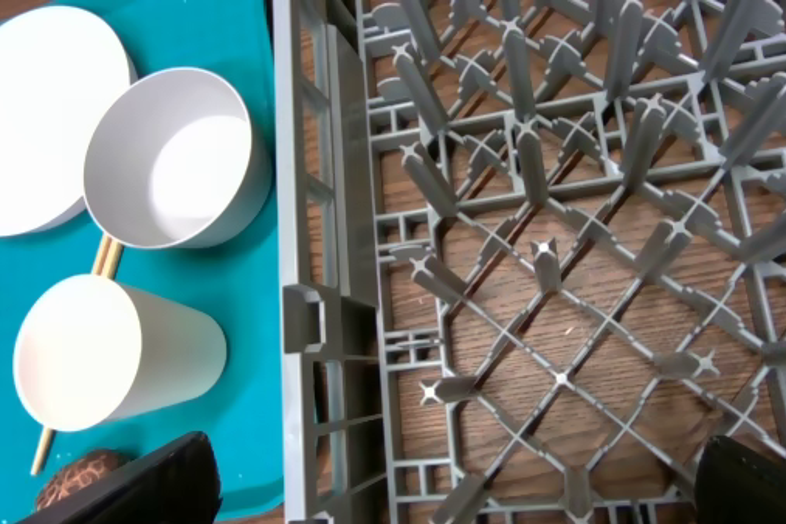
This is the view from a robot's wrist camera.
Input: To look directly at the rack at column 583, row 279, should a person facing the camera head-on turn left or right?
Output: Left.
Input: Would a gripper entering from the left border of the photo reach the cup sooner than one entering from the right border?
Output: Yes.
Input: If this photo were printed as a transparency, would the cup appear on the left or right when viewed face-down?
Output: Right.
